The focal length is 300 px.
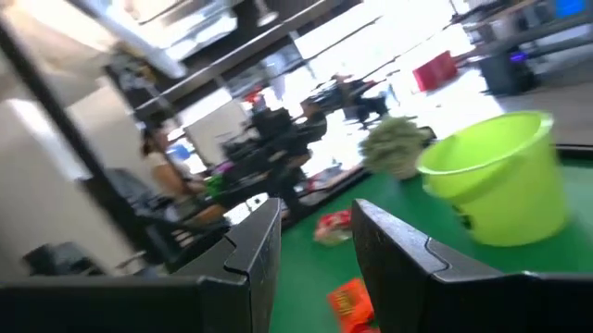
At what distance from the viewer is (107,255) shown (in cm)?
322.9

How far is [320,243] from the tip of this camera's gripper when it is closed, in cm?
51.7

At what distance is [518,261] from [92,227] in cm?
389.6

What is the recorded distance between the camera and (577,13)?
2.462 metres

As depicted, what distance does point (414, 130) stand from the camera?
24.55 inches

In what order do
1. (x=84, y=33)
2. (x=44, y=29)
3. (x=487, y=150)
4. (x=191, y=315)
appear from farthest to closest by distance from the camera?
(x=84, y=33) > (x=44, y=29) > (x=487, y=150) > (x=191, y=315)

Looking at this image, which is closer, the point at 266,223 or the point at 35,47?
the point at 266,223

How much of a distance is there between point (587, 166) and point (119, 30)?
293.0cm

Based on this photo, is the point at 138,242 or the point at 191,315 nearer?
the point at 191,315

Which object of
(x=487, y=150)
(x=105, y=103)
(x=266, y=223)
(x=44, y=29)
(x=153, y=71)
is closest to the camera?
(x=266, y=223)

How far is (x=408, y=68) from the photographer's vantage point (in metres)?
4.148

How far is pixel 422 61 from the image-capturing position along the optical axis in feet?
13.633

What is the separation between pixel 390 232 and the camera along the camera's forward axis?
0.077 metres

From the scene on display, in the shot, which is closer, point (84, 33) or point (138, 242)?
point (138, 242)

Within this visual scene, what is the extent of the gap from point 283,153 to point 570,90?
123.82 inches

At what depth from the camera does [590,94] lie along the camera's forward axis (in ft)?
7.676

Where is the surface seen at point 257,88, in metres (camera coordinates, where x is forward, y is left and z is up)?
(4.210, 0.513, 1.055)

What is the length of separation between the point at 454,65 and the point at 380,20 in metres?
1.167

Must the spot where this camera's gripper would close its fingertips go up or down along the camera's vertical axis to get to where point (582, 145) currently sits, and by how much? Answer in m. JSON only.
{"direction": "up", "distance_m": 0.044}

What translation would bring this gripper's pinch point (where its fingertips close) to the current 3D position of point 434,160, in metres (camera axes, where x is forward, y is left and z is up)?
(0.318, -0.189, 0.023)

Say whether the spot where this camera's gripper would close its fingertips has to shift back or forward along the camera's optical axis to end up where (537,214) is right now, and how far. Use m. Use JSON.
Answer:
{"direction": "forward", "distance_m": 0.214}

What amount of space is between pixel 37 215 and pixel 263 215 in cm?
430.9

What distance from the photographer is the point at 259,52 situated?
4.186 meters

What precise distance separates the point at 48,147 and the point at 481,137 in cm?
405.2

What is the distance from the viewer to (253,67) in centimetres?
418.3

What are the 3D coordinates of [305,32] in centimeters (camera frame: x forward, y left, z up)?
(415.8, -15.7, 181.3)

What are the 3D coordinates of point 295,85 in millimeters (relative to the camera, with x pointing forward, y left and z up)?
(4226, -16, 1097)
